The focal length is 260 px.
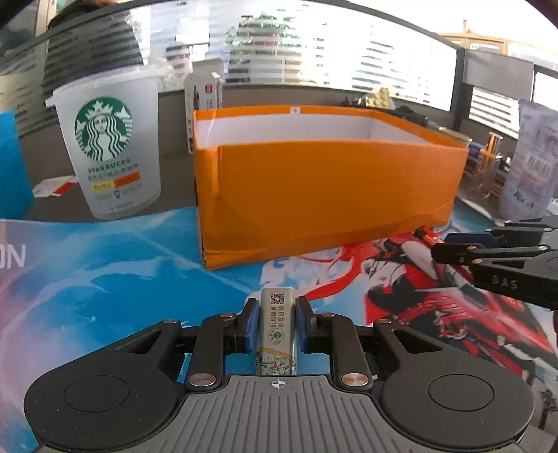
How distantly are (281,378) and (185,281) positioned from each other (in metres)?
0.159

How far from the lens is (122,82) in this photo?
0.616 ft

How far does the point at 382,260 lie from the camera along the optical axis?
0.745 ft

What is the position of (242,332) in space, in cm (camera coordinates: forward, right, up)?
(9.5, -1.4, -3.5)

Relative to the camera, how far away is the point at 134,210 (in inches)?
11.25

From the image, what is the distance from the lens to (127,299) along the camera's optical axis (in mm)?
178

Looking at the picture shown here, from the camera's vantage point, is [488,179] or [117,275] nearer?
[117,275]

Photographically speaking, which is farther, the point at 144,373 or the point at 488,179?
the point at 488,179

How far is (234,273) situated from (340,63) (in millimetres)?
504

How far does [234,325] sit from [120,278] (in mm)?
154

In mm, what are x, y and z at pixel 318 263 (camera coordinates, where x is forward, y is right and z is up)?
(222, 33, -20)

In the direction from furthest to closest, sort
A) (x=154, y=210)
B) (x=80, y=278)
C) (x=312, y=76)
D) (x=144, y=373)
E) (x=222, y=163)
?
1. (x=312, y=76)
2. (x=154, y=210)
3. (x=80, y=278)
4. (x=222, y=163)
5. (x=144, y=373)

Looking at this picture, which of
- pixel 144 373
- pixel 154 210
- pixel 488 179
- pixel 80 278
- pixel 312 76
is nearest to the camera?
pixel 144 373

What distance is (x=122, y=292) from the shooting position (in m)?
0.183

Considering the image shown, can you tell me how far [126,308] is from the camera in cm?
17.1

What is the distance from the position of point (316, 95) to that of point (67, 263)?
522 mm

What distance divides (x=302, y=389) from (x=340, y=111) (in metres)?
0.385

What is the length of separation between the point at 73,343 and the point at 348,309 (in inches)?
8.30

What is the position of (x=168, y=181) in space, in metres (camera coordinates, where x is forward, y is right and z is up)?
(0.363, -0.169, 0.090)

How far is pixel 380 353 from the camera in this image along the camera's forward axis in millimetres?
80

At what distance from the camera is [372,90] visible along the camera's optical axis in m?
0.503

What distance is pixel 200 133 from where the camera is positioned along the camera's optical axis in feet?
1.021

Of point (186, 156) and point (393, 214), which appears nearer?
point (393, 214)
